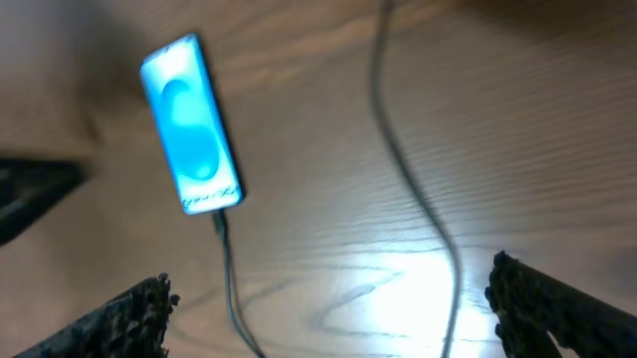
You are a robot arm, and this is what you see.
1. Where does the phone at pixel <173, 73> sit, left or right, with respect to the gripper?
Left.
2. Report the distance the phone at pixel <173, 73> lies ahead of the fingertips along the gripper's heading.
Approx. 237 millimetres.
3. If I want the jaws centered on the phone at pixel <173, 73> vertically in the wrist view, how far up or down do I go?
Up 36 millimetres.
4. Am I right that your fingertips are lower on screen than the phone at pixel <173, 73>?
Yes.
